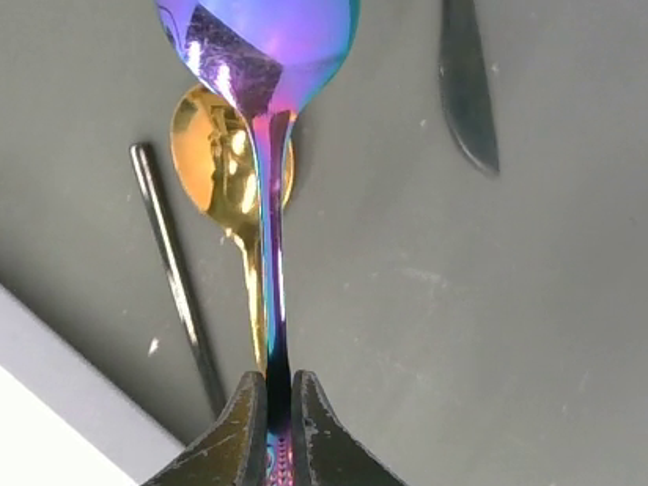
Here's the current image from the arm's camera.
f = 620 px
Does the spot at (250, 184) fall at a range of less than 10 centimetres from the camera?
no
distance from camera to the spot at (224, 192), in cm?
20.1 centimetres
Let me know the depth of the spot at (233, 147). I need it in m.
0.196 metres
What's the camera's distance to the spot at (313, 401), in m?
0.117 metres
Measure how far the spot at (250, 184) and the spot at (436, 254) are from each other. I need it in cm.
7.1 centimetres
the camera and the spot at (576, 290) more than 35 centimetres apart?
no
